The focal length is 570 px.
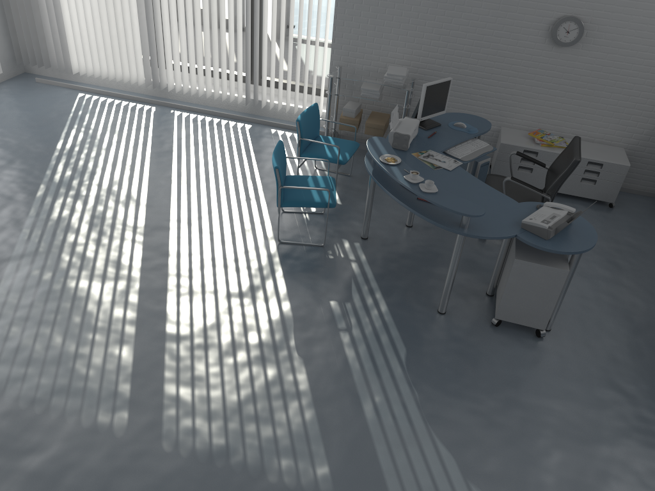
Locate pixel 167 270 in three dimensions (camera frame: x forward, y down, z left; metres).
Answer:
(4.34, 0.19, 1.22)

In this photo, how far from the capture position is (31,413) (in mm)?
3196

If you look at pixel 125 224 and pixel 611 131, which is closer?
pixel 125 224

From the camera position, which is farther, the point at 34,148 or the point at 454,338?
the point at 34,148

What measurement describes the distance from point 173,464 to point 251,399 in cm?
59

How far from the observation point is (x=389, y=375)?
3.65 m

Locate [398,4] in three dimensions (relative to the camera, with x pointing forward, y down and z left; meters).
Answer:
(5.64, -2.40, -0.70)

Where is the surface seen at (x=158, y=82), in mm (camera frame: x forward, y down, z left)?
(6993, -2015, 2086)

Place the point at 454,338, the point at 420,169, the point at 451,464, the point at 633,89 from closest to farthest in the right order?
the point at 451,464, the point at 454,338, the point at 420,169, the point at 633,89

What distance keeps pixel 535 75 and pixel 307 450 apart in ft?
14.4

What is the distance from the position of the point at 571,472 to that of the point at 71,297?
3.40 meters

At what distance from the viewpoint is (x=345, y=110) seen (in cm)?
598

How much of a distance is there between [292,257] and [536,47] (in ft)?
10.6

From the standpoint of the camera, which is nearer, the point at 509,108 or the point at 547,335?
the point at 547,335

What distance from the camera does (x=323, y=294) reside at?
167 inches

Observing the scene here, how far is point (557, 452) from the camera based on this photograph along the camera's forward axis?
3.27m

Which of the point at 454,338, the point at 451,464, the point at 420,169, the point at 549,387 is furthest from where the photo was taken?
the point at 420,169

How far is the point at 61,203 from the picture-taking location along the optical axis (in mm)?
4980

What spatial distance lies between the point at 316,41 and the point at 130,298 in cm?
354

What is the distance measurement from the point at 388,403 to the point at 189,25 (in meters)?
4.94

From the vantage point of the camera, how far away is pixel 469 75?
5.84m

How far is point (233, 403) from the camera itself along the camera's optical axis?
11.1 feet

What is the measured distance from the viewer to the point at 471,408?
3.48m
